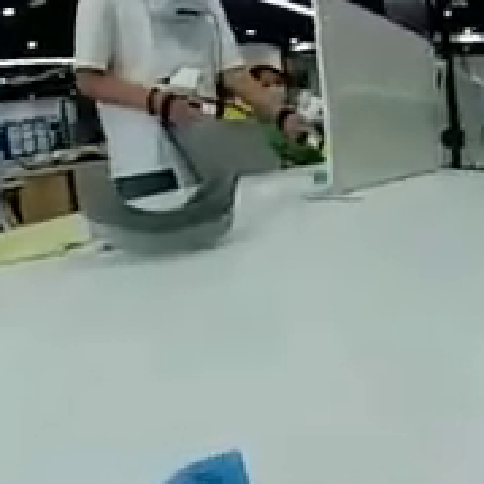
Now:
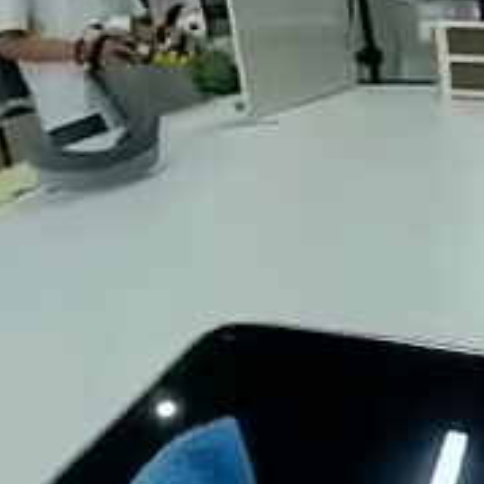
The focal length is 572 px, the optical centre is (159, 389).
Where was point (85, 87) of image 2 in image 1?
[158, 140]
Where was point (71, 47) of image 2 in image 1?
[145, 95]
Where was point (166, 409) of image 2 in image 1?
out of view
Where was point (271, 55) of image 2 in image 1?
[358, 126]
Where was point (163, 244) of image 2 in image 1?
[230, 341]
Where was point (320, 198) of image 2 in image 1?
[421, 301]
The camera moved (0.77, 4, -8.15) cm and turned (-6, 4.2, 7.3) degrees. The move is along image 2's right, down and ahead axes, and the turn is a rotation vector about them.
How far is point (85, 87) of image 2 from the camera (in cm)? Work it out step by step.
Same point in image 1: (158, 140)
Lens distortion: too large to triangulate
Depth by eye ≈ 130.5 cm
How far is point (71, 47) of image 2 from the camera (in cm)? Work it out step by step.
Same point in image 1: (145, 95)
Lens distortion: too large to triangulate
Depth by eye ≈ 122.5 cm
